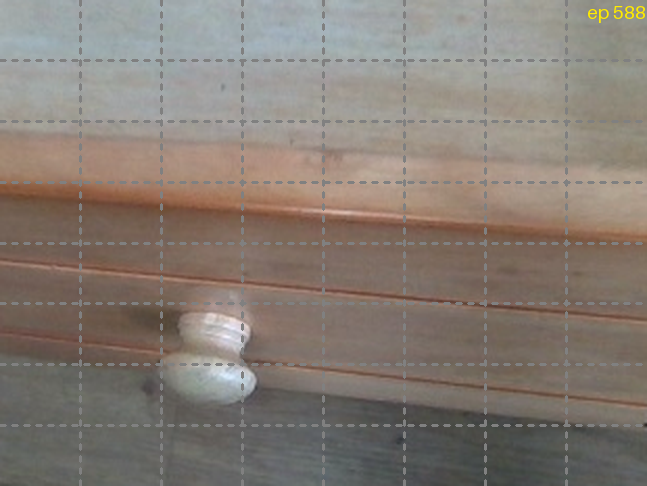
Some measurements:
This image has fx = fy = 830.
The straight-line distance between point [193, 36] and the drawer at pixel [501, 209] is 0.18 m.
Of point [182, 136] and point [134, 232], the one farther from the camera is point [182, 136].
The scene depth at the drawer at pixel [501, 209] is 0.14 m.
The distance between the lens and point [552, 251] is 0.15 m.
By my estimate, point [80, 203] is 0.15 m from the camera.
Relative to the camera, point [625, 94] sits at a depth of 0.27 m.
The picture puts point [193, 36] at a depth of 0.29 m.
